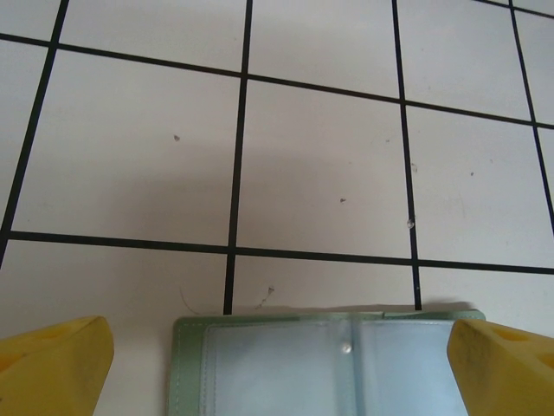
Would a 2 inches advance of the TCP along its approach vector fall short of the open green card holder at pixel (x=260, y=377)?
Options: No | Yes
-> No
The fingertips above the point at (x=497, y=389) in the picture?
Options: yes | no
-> yes
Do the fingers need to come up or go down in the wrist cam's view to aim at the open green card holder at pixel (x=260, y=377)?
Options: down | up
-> down
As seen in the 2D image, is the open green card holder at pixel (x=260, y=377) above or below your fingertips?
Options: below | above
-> below
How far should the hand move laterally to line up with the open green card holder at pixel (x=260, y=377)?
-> 0.3 inches left
